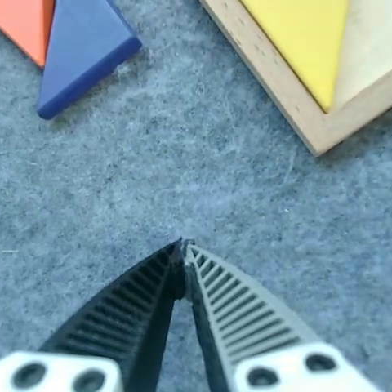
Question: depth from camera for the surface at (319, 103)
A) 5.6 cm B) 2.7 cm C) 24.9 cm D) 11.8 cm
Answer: D)

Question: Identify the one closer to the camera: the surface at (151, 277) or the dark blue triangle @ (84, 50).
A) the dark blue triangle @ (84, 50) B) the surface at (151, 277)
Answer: B)

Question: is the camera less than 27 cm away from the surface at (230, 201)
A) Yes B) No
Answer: A)

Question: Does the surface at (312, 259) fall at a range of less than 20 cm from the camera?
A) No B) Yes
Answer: B)

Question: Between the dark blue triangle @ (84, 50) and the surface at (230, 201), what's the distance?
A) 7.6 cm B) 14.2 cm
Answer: A)

